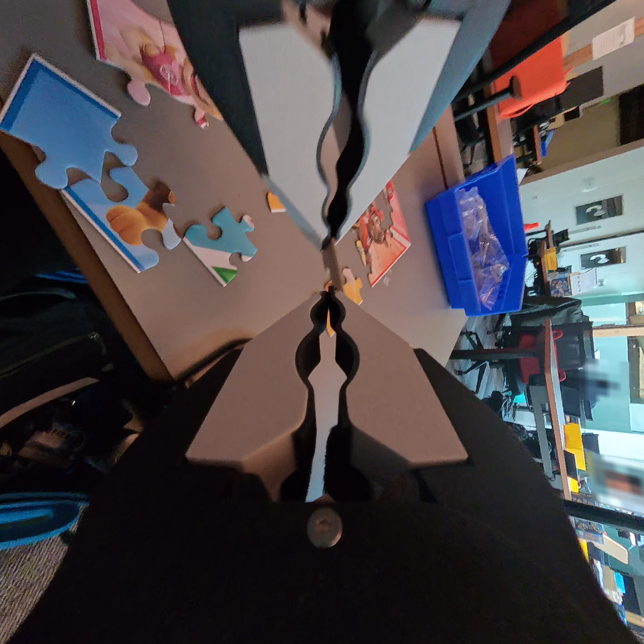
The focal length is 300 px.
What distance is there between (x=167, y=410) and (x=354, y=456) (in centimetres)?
4.9

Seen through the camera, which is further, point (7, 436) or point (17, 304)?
point (7, 436)

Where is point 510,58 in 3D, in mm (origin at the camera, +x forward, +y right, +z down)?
(1119, 724, -1009)

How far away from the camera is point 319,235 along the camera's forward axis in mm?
148

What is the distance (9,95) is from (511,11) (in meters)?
1.65

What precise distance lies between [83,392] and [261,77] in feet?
2.52

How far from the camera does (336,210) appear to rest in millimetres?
145

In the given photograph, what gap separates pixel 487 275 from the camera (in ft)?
1.53

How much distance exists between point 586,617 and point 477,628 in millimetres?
18

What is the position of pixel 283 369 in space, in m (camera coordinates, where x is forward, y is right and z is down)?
(0.088, -0.011, 0.014)

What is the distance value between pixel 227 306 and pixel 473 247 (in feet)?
1.43

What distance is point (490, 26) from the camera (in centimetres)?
8.6

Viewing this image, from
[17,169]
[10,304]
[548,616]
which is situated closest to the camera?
[548,616]

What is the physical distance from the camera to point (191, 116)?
176mm

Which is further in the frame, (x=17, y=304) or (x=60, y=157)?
(x=17, y=304)

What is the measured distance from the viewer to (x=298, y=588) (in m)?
0.04

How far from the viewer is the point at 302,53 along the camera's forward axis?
8.1 centimetres

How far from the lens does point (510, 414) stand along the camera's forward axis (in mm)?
3424

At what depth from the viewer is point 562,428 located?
2.19 metres

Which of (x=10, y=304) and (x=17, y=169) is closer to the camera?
(x=17, y=169)

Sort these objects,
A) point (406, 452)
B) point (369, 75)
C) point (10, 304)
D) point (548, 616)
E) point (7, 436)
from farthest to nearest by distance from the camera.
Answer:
point (7, 436)
point (10, 304)
point (369, 75)
point (406, 452)
point (548, 616)

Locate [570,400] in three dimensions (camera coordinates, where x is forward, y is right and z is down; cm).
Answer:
(351.1, 300.0, 93.9)

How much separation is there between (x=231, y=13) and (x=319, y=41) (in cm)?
2.5
